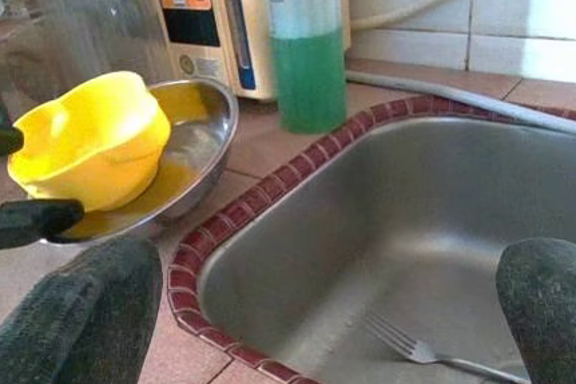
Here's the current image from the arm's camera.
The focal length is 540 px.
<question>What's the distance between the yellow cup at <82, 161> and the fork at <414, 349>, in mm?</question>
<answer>307 mm</answer>
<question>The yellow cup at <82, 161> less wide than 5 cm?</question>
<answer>No</answer>
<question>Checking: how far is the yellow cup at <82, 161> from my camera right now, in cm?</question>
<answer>32.5 cm</answer>
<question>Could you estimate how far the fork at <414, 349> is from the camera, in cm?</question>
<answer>46.0 cm</answer>
